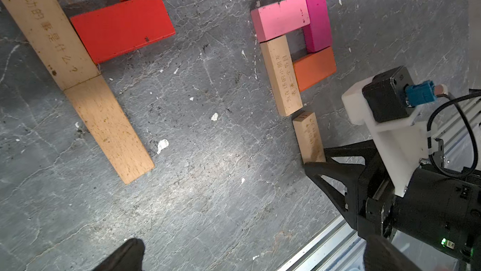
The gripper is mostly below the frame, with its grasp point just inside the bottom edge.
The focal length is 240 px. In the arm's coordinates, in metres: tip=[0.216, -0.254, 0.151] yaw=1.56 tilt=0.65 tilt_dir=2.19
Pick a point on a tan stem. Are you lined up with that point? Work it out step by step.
Tan stem: pixel (281, 78)
Spot straight below the gripper: (175, 165)
Error right in the picture: about 0.103 m
Error up in the picture: about 0.074 m
Picture right, in the arm's axes = (cos(yaw), sin(yaw)) = (cos(1.56), sin(1.56)) = (0.011, 1.000)
Picture up, in the arm's axes = (-sin(yaw), cos(yaw)) = (-1.000, 0.011)
Move = error right * picture right + error up * picture up = 0.103 * (0.011, 1.000) + 0.074 * (-1.000, 0.011) = (-0.073, 0.104) m
Goal = tip + move = (0.216, -0.254) + (-0.073, 0.104) = (0.143, -0.150) m
Distance to move = sqrt((-0.073)^2 + 0.104^2) = 0.127 m
Lined up (within 0.02 m)? 0.127 >= 0.02, so no
